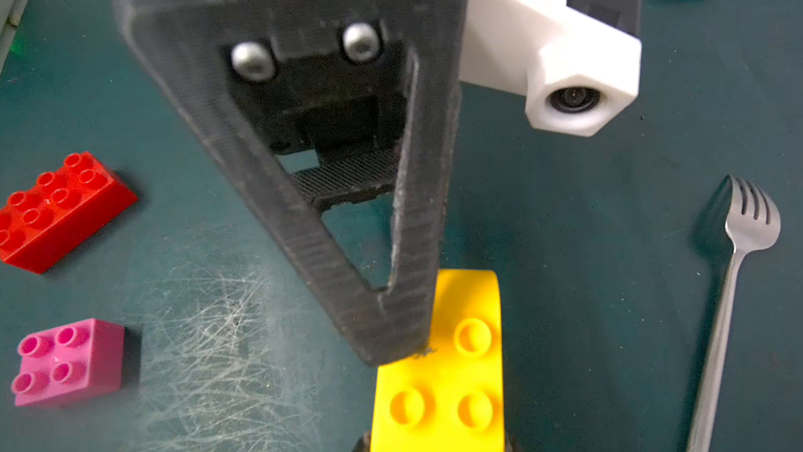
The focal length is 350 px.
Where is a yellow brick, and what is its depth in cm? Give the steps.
Position in the image: (438, 435)
Opposite edges: (376, 391), (502, 394)
Size in pixels = √((502 - 376)² + (394 - 391)²) = 126 px
True size ≈ 3.2 cm
Depth = focal length · true size / size in pixels = 350 · 3.2 / 126 = 8.9 cm
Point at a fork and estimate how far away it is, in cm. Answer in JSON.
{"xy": [753, 215], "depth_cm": 20.6}
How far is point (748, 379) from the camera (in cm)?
18.6
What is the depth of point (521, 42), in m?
0.076
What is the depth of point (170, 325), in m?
0.193
